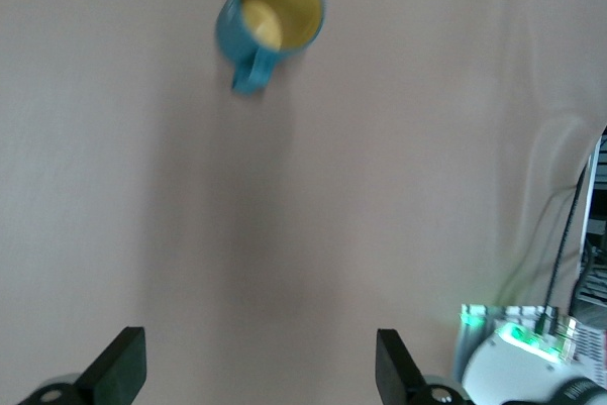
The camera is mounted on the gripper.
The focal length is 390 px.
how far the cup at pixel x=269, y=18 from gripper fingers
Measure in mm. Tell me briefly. The cup at pixel x=269, y=18 sits 337 millimetres from the gripper's fingertips.
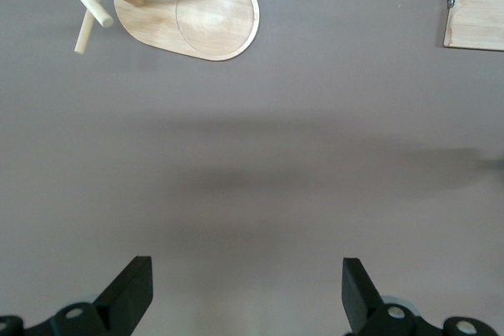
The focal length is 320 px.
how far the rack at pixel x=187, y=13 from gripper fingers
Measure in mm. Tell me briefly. The rack at pixel x=187, y=13 sits 432 millimetres from the gripper's fingertips.
